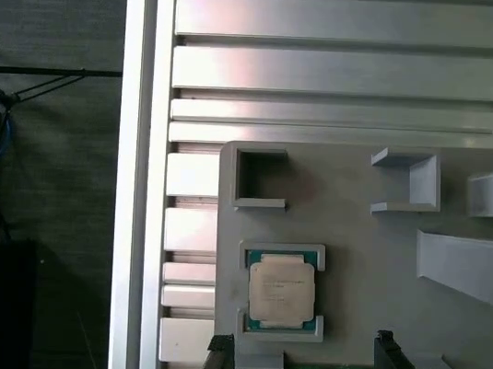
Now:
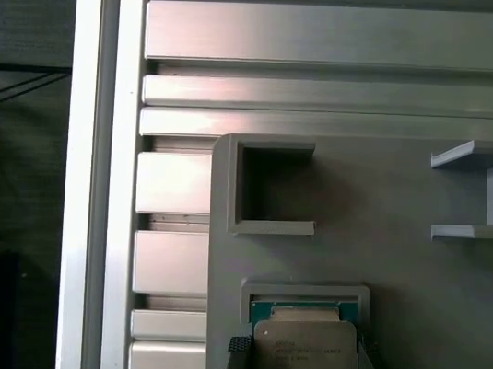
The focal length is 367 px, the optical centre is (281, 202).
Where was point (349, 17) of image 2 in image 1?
[317, 58]
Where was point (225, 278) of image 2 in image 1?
[228, 240]
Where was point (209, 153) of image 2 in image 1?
[218, 154]
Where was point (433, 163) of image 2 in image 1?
[372, 162]
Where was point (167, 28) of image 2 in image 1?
[188, 66]
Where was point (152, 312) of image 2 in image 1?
[178, 264]
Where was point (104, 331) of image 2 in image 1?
[145, 277]
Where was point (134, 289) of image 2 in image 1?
[165, 248]
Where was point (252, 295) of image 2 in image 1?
[246, 250]
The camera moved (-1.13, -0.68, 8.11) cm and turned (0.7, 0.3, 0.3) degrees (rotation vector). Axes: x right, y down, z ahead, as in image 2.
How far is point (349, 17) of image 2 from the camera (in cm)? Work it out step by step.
Same point in image 1: (317, 58)
Lens distortion: small
With the camera's turn undone = (317, 58) rotated by (-0.7, -0.3, -0.3) degrees = (314, 63)
Parallax in y = 63 - 17 = 46 px
Pixels from centre = 63 - 202 = -139 px
Depth = (focal length * move down - pixels from centre * move ahead) / parallax = (367 * (-0.68) - (-139) * 8.11) / 46 = (-249.56 - (-1127.29)) / 46 = 877.73 / 46 = 19.1 cm
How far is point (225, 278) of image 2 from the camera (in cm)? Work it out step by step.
Same point in image 1: (228, 240)
Lens distortion: small
With the camera's turn undone = (228, 240) rotated by (-0.7, -0.3, -0.3) degrees = (226, 245)
Parallax in y = 245 - 278 = -33 px
Pixels from centre = 245 - 202 = 43 px
Depth = (focal length * move down - pixels from centre * move ahead) / parallax = (367 * (-0.68) - 43 * 8.11) / (-33) = (-249.56 - 348.73) / (-33) = -598.29 / (-33) = 18.1 cm
